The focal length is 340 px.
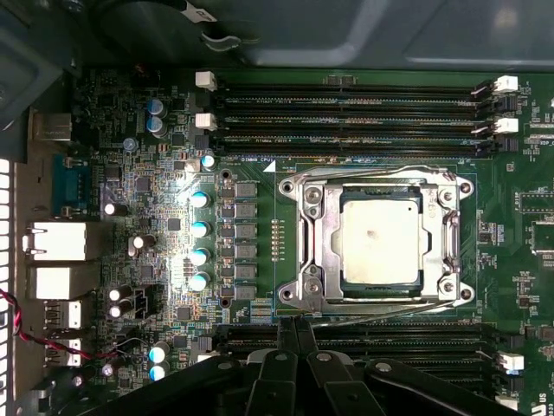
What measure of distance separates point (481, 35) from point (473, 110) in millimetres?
37

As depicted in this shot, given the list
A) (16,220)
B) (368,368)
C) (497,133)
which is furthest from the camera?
(497,133)

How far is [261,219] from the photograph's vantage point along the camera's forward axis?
179 millimetres

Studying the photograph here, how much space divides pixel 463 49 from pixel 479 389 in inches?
6.69

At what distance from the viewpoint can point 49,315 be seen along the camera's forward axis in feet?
0.526

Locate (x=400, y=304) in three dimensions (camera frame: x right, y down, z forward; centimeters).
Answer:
(6.5, 4.6, 17.7)

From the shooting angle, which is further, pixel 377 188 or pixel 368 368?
pixel 377 188

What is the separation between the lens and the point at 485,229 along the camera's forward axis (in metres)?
0.181

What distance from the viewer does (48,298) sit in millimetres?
148

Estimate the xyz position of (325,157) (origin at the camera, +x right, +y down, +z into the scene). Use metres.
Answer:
(0.026, -0.030, 0.179)

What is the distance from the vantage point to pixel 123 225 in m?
0.177

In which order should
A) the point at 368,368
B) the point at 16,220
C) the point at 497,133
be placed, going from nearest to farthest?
the point at 368,368 → the point at 16,220 → the point at 497,133

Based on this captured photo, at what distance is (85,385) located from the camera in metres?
0.168

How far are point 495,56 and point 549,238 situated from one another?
0.327 ft

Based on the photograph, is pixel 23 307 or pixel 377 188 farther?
pixel 377 188

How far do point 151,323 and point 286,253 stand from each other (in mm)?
79

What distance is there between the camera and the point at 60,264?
0.150m

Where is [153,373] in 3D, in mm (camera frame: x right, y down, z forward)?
(-60, 78, 168)

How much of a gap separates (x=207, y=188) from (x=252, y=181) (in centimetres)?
2.4

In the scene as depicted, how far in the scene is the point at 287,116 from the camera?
0.586ft

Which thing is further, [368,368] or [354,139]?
[354,139]

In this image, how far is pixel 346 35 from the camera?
157 millimetres

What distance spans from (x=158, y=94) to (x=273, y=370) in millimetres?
147
